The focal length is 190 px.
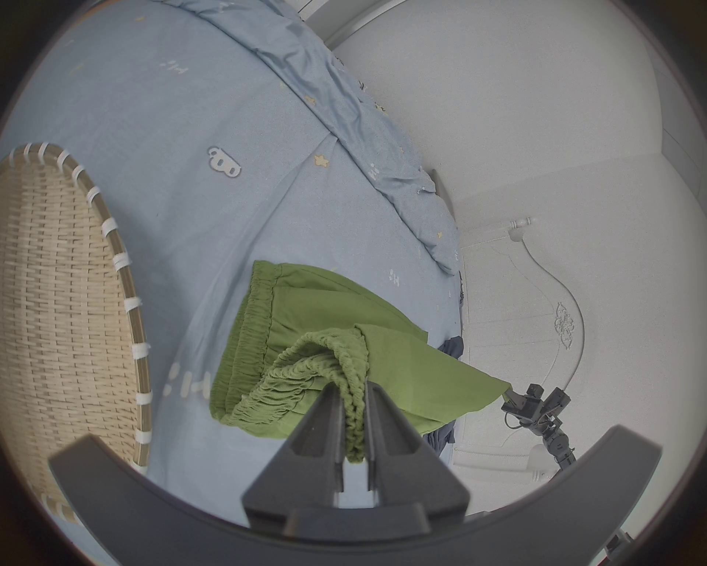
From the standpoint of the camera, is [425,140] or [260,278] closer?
[260,278]

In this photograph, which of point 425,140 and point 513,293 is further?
point 425,140

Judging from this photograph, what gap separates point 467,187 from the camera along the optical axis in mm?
1384

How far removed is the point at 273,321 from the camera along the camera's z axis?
191 millimetres

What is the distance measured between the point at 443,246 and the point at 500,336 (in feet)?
1.90

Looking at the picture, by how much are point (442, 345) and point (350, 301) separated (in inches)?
21.67

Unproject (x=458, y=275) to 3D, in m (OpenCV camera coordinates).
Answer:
(0.628, -0.047, 1.054)

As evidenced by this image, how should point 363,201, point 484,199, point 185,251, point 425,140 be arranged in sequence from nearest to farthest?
point 185,251, point 363,201, point 425,140, point 484,199

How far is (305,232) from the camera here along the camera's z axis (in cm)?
27.6

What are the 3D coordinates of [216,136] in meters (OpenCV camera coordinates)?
(-0.181, -0.194, 0.178)

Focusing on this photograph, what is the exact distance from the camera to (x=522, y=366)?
67.3cm

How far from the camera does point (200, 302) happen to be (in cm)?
15.5

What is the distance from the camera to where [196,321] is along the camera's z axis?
0.15 meters

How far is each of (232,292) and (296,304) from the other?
73 mm

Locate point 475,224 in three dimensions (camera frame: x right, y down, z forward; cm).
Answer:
(92.5, -44.3, 126.5)

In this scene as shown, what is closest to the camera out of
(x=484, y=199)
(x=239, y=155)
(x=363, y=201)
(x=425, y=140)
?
(x=239, y=155)

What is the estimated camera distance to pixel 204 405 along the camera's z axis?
0.443 ft

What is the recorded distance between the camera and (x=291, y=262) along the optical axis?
9.77 inches

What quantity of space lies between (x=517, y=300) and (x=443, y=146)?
1170mm

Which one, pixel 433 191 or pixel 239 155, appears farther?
pixel 433 191

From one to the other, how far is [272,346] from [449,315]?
2.679 feet

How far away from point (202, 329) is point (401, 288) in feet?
1.39

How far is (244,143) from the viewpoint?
0.21 meters
